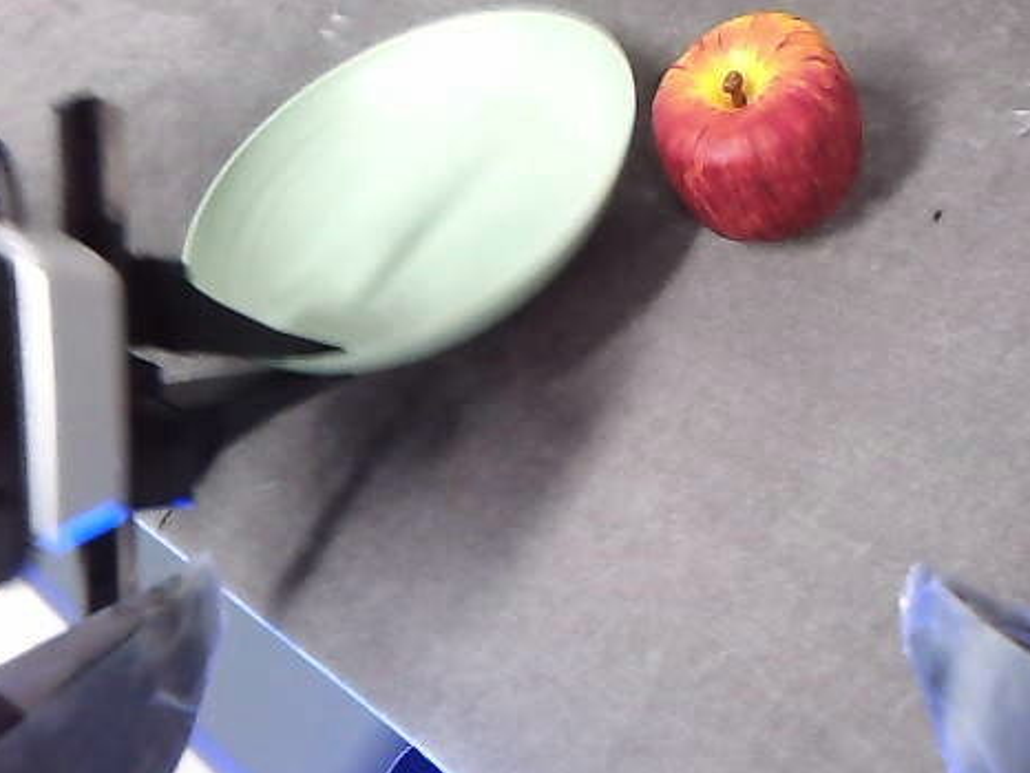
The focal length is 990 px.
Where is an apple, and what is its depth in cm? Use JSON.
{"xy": [757, 111], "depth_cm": 32.0}
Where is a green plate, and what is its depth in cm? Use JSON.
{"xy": [407, 199], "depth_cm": 42.4}
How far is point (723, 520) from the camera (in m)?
0.341
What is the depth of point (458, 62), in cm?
43.4
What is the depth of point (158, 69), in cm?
54.1
